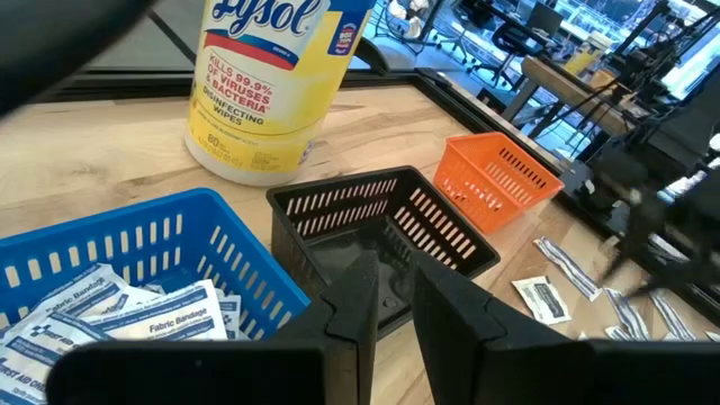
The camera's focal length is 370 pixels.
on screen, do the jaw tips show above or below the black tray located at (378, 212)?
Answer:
Below
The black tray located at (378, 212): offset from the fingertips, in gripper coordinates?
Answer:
4 millimeters to the right; 68 millimeters down; 226 millimeters forward
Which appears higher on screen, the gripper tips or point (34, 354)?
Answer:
The gripper tips
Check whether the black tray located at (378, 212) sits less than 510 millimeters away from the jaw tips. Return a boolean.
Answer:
True
